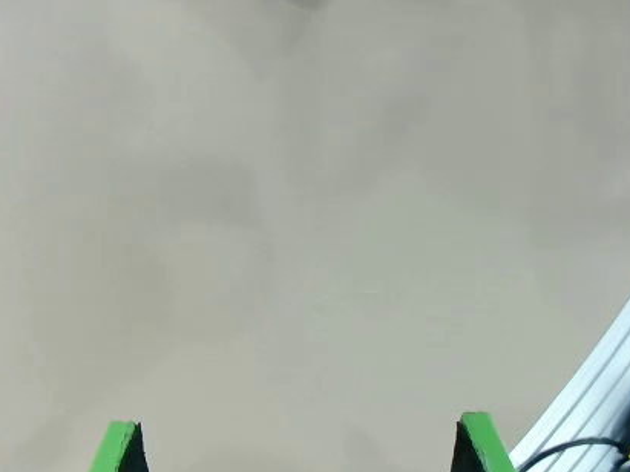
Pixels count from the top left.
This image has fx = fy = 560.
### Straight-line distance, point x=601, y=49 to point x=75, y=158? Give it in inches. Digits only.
14

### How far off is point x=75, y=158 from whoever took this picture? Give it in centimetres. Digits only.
29

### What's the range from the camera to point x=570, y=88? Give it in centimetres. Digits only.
34

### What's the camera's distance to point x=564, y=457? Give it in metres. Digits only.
0.52

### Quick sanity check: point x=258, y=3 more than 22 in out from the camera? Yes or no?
no

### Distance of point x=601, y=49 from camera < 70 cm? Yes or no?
yes

